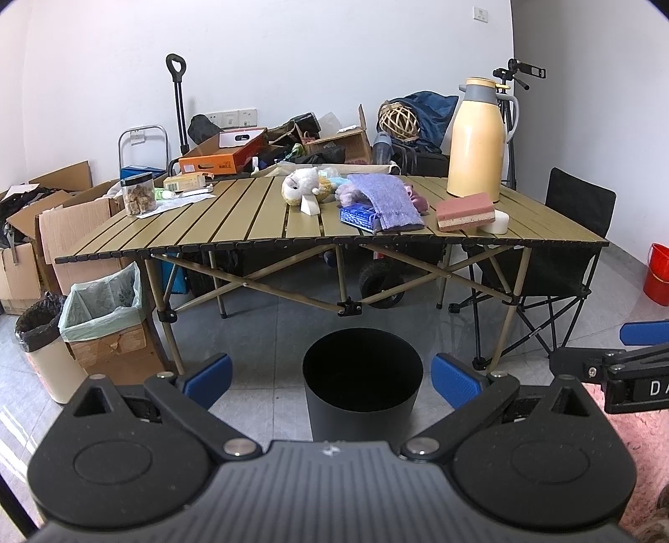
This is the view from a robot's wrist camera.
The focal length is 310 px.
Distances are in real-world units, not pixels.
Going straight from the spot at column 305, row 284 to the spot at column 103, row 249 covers 92.3 centimeters.
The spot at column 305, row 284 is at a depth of 132.4 centimeters.
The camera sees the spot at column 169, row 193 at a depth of 72.6 centimeters.
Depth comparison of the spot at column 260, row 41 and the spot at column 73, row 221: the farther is the spot at column 260, row 41.
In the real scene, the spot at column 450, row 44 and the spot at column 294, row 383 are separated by 171.0 centimeters, point to point.
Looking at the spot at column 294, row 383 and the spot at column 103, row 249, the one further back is the spot at column 294, row 383.
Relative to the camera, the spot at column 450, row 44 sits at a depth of 119.2 centimeters.
